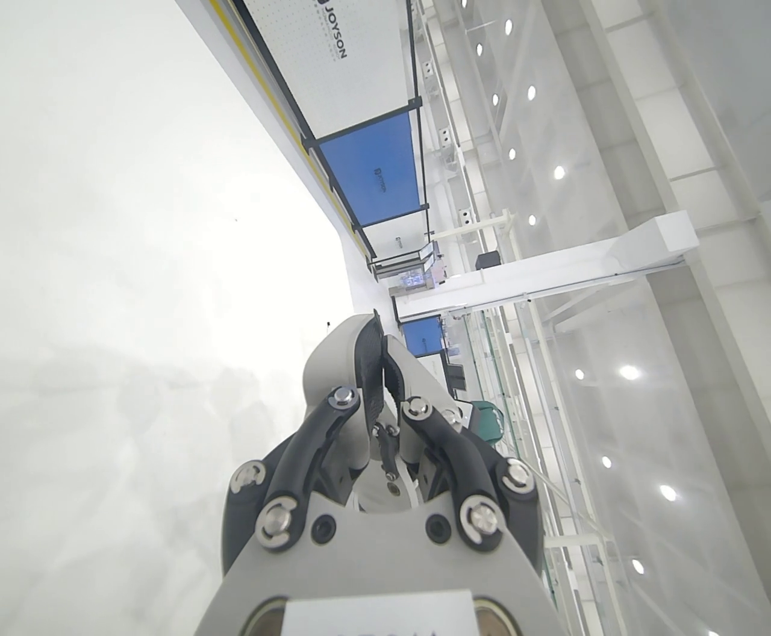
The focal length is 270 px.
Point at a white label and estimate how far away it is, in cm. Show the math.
Position in the image: (429, 612)
Endpoints: (285, 613), (474, 613)
Size in pixels = 474 − 285 = 189 px
True size ≈ 3.4 cm
Depth = focal length × true size / size in pixels = 270 × 3.4 / 189 = 4.9 cm
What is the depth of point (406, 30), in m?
1.698
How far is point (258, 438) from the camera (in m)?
0.276
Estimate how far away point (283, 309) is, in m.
0.380
